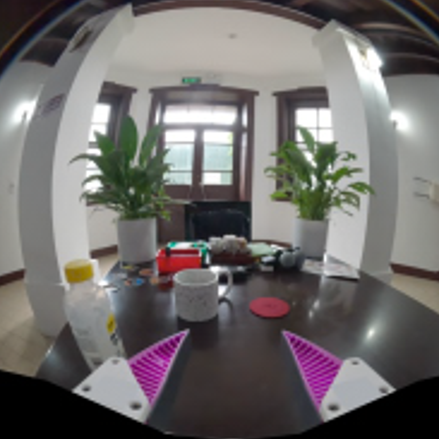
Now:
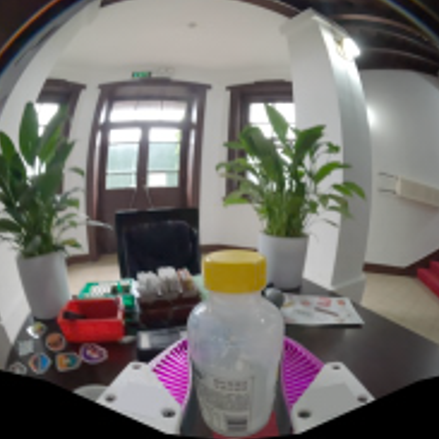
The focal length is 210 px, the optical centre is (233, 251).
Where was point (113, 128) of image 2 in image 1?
[168, 129]
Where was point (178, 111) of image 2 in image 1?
[229, 115]
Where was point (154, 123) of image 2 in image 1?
[207, 126]
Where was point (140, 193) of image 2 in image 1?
[195, 189]
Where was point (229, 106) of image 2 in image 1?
[276, 111]
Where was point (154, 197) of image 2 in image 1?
[209, 194]
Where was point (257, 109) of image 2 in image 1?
[303, 114]
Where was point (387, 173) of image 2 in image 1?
[421, 178]
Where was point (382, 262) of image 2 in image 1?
[417, 265]
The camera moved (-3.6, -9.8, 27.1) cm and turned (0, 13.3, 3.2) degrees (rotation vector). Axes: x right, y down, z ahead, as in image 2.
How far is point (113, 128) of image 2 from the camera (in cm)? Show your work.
Same point in image 1: (168, 129)
Lens distortion: too large to triangulate
Depth by eye ≈ 257.2 cm
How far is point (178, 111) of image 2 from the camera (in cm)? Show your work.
Same point in image 1: (229, 115)
Lens distortion: too large to triangulate
Depth by eye ≈ 295.6 cm
